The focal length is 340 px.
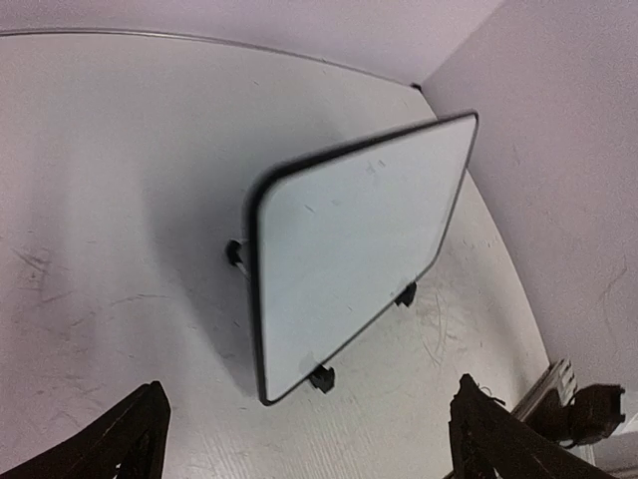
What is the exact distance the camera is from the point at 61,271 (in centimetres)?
24.5

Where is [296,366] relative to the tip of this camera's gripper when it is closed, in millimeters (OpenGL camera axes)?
(-12, -56, -166)

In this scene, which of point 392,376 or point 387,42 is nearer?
point 392,376

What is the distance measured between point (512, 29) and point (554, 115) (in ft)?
0.728

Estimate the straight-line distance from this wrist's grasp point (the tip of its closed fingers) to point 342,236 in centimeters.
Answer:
13.3

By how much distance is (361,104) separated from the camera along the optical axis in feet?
1.957

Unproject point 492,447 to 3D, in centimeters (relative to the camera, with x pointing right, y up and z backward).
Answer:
(4.8, -5.6, -6.8)

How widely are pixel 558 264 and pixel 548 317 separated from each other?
0.372 feet

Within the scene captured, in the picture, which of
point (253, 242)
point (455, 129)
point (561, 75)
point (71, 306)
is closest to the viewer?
point (253, 242)

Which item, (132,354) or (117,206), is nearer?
(132,354)

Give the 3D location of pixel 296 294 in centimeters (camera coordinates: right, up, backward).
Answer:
(-0.9, -3.8, -20.7)

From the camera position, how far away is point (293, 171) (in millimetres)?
155

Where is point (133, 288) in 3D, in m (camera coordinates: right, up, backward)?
(-0.159, -0.050, -0.273)

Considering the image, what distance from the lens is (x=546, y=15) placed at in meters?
0.495

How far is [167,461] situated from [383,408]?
9.01 inches

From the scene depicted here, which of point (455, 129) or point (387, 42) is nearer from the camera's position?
point (455, 129)

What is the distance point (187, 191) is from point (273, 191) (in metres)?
0.228

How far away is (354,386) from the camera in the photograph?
1.088 feet

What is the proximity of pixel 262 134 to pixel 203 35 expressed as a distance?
25.3cm

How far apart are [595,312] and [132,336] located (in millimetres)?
749

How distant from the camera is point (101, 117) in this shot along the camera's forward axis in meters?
0.330

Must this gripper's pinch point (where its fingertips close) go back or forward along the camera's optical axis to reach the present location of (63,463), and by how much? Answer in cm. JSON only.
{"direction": "back", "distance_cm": 4.7}

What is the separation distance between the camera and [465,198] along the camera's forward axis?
0.626m

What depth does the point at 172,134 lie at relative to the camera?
36.9 cm

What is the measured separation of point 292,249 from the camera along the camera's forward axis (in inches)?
7.14

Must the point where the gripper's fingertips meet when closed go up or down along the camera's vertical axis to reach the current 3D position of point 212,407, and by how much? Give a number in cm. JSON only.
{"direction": "down", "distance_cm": 9.9}

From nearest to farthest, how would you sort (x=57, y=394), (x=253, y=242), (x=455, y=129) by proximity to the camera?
(x=253, y=242)
(x=57, y=394)
(x=455, y=129)
